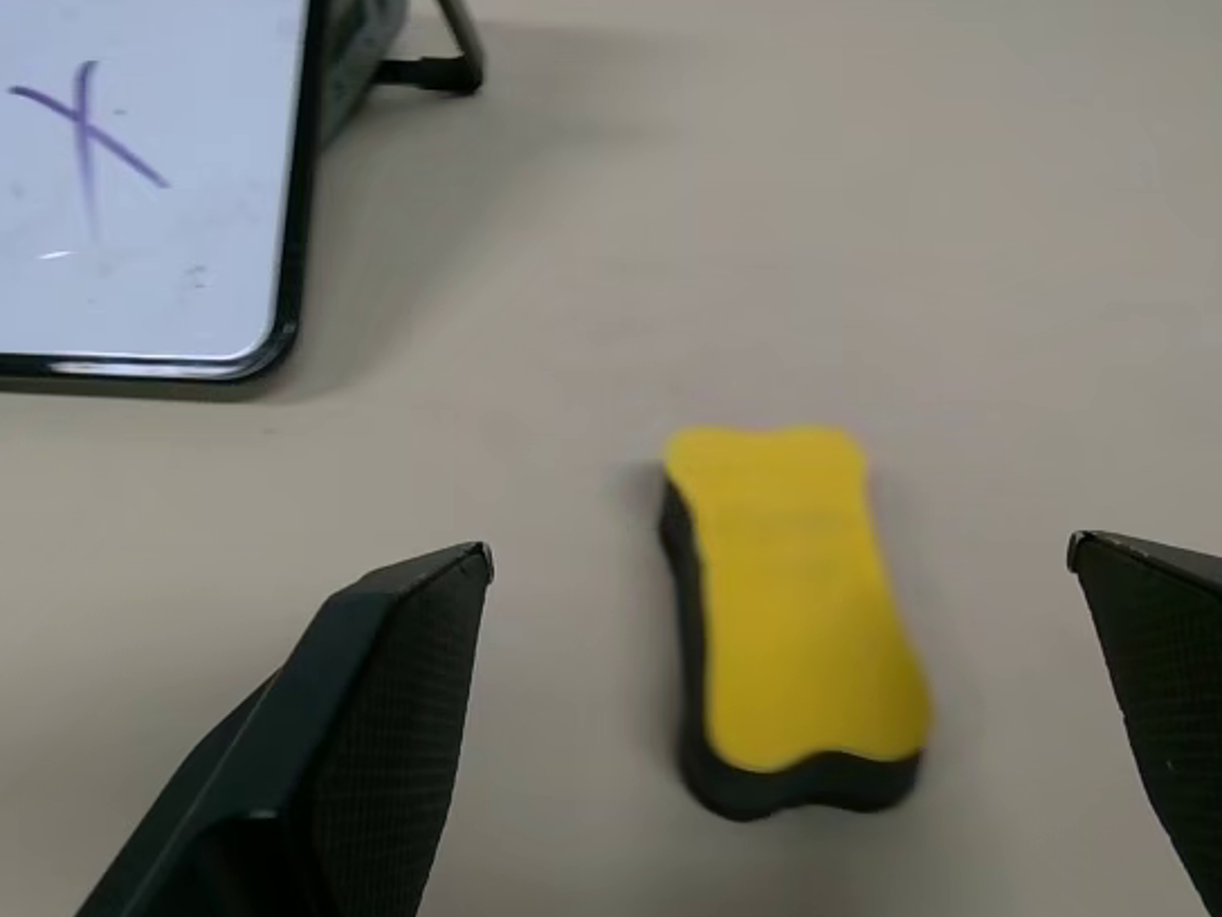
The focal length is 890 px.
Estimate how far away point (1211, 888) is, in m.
0.077
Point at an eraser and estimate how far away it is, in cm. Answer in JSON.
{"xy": [787, 616], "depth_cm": 15.4}
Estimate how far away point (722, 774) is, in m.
0.139
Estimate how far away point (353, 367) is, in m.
0.206
